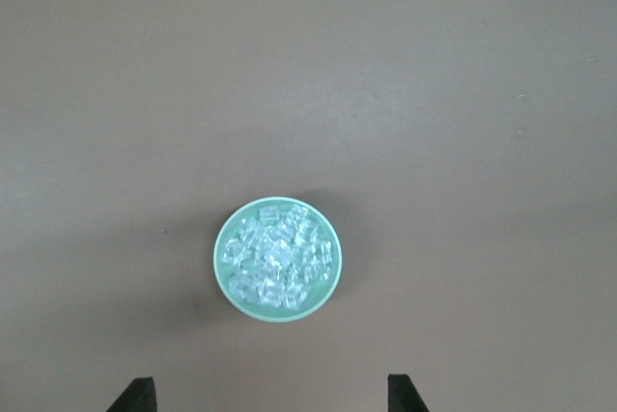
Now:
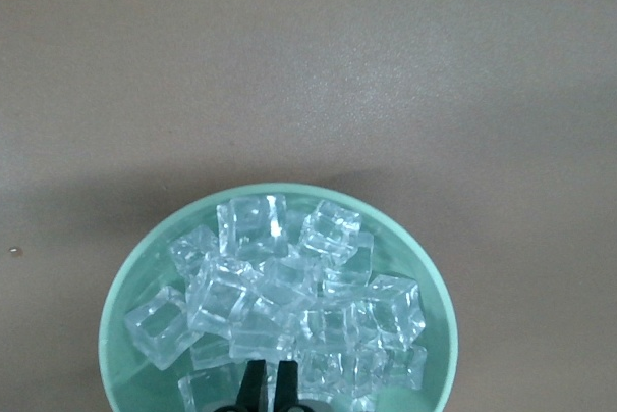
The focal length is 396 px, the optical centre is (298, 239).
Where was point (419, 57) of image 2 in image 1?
[330, 148]
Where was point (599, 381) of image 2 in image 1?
[423, 284]
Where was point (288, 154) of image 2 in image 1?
[279, 187]
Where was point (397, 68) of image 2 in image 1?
[322, 152]
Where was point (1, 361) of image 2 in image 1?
[157, 279]
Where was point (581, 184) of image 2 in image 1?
[403, 196]
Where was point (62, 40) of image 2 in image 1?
[190, 146]
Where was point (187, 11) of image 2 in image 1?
[239, 134]
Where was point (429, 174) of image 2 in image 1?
[338, 194]
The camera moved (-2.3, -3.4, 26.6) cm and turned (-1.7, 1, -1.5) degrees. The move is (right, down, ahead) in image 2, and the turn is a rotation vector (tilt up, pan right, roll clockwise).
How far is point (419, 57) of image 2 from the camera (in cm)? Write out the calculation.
Match in image 1: (330, 148)
Lens distortion: small
With the camera's turn undone = (330, 148) rotated by (1.7, -1, 1.5) degrees = (326, 136)
Parallax in x = 326 - 419 = -93 px
Pixels from centre = 326 - 298 = 28 px
Depth = (focal length * move right - pixels from centre * move ahead) / parallax = (396 * (-2.3) - 28 * 26.6) / (-93) = (-910.8 - 744.8) / (-93) = -1655.6 / (-93) = 17.8 cm
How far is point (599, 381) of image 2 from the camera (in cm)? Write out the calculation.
Match in image 1: (423, 284)
Lens distortion: small
With the camera's turn undone = (423, 284) rotated by (1.7, -1, 1.5) degrees = (414, 275)
Parallax in x = 414 - 599 = -185 px
Pixels from centre = 414 - 298 = 116 px
Depth = (focal length * move right - pixels from centre * move ahead) / parallax = (396 * (-2.3) - 116 * 26.6) / (-185) = (-910.8 - 3085.6) / (-185) = -3996.4 / (-185) = 21.6 cm
